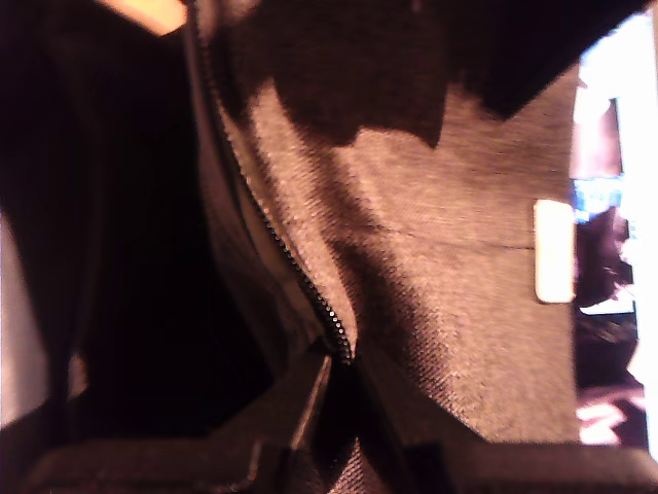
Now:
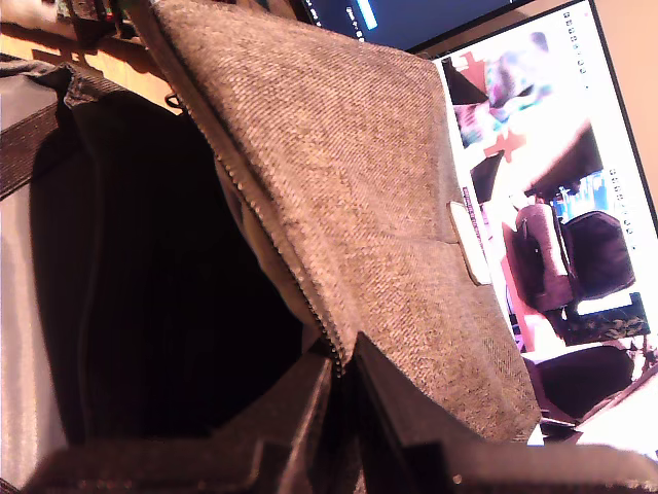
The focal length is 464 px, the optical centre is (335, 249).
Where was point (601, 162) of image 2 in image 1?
[623, 157]
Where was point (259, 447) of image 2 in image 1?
on the gripper
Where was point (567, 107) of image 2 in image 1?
[600, 95]
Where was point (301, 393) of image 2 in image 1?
on the gripper
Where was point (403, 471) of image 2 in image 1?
on the gripper
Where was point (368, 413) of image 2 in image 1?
on the gripper
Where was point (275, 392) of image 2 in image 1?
on the gripper
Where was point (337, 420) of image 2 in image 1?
on the gripper
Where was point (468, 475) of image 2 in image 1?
on the gripper
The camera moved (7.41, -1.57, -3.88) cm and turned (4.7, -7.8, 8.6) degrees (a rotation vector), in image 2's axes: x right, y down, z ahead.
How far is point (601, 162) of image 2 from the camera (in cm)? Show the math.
Match in image 1: (623, 157)
Lens distortion: small
Without the rotation = (623, 157) rotated by (-4.7, 7.8, -8.6) degrees = (696, 139)
Shift in x = 696 - 601 = 95 px
Pixels from centre = 696 - 335 = 361 px
Depth = (focal length * move right - pixels from centre * move ahead) / shift = (464 * 7.41 - 361 * (-3.88)) / 95 = (3438.24 - (-1400.68)) / 95 = 4838.92 / 95 = 50.9 cm
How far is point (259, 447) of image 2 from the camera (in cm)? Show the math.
Match in image 1: it moves with the camera, so can't triangulate
Depth ≈ 5.7 cm
